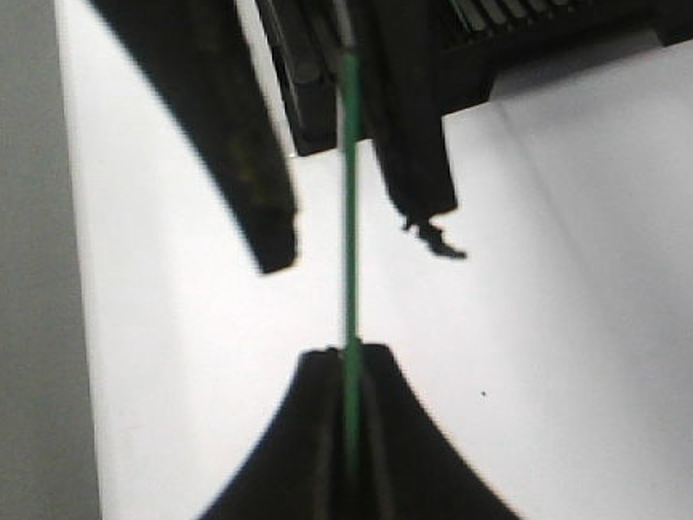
Compute the depth of the point at [199, 456] in camera coordinates.
A) 29.4 centimetres
B) 58.9 centimetres

A

From the camera, how far is the point at [655, 373]?
A) 46.3 centimetres
B) 28.9 centimetres

B

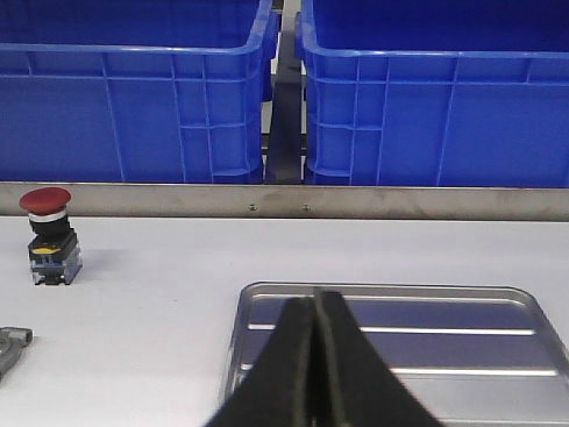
Compute the depth of the button seen at [47, 234] in camera coordinates.
A) 26.2 centimetres
B) 14.3 centimetres
C) 47.8 centimetres

C

From the camera, how far is the tray seen at [459, 348]?
A) 41.6 centimetres
B) 64.9 centimetres

A

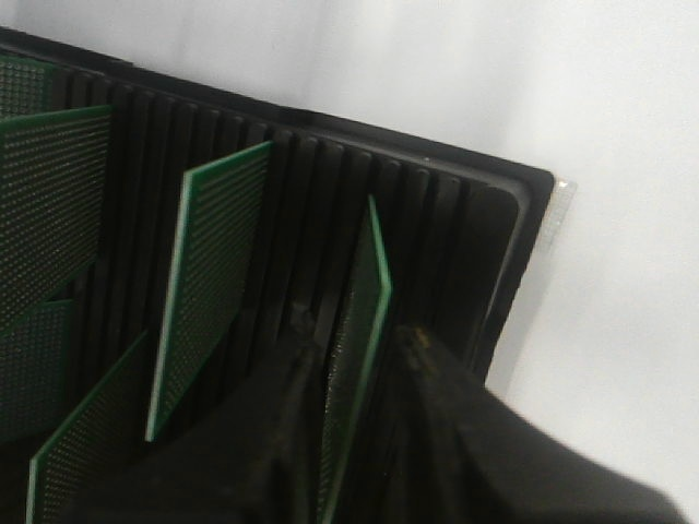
Compute the depth of the point at [310, 297] in camera coordinates.
A) 37.3 centimetres
B) 17.6 centimetres
C) 25.6 centimetres
D) 12.1 centimetres

B

From the camera, how far is the point at [627, 97]?
A) 16.8 centimetres
B) 9.0 centimetres

A

